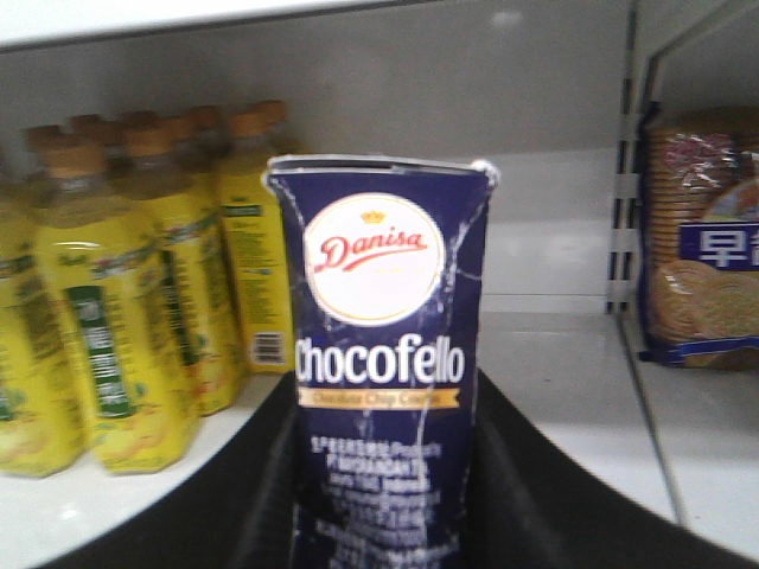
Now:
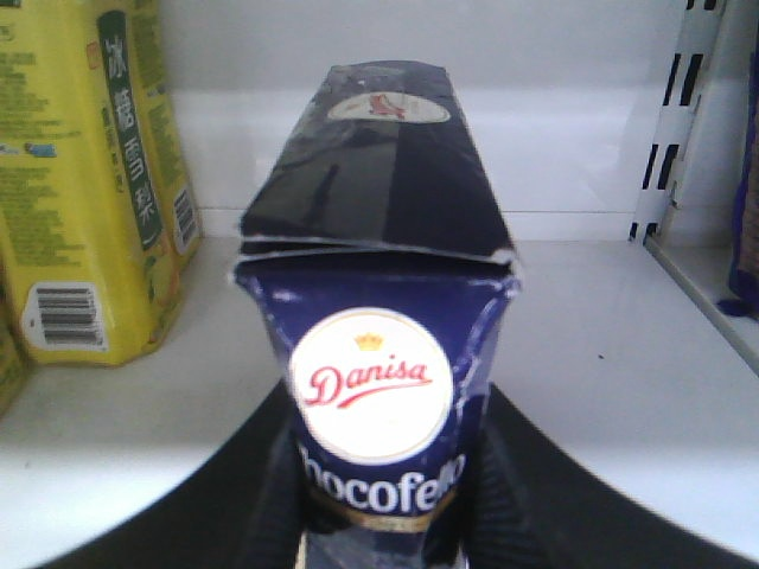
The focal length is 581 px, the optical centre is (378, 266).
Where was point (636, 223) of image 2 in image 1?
[611, 302]
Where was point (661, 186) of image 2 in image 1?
[625, 278]
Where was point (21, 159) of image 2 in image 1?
[256, 275]
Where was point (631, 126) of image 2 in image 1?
[593, 241]
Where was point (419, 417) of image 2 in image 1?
moved
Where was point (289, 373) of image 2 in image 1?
moved
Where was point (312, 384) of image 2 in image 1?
moved
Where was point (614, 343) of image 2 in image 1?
[561, 374]
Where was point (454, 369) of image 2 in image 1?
moved
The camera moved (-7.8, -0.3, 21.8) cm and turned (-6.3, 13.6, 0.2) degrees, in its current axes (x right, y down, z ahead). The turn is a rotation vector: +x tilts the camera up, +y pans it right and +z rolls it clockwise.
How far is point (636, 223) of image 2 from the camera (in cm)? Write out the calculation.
In image 1: (611, 302)
Lens distortion: small
Corrected for the turn = (611, 302) rotated by (6.3, -13.6, -0.2) degrees = (462, 237)
Shift in x = 462 − 636 = -174 px
Pixels from centre = 462 − 378 = 84 px
Depth = (focal length × move right − pixels from centre × move ahead) ÷ shift = (581 × (-7.8) − 84 × 21.8) ÷ (-174) = (-4531.8 − 1831.2) ÷ (-174) = -6363 ÷ (-174) = 36.6 cm
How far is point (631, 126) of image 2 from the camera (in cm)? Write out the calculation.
In image 1: (593, 241)
Lens distortion: small
Corrected for the turn = (593, 241) rotated by (6.3, -13.6, -0.2) degrees = (447, 179)
Shift in x = 447 − 631 = -184 px
Pixels from centre = 447 − 378 = 69 px
Depth = (focal length × move right − pixels from centre × move ahead) ÷ shift = (581 × (-7.8) − 69 × 21.8) ÷ (-184) = (-4531.8 − 1504.2) ÷ (-184) = -6036 ÷ (-184) = 32.8 cm
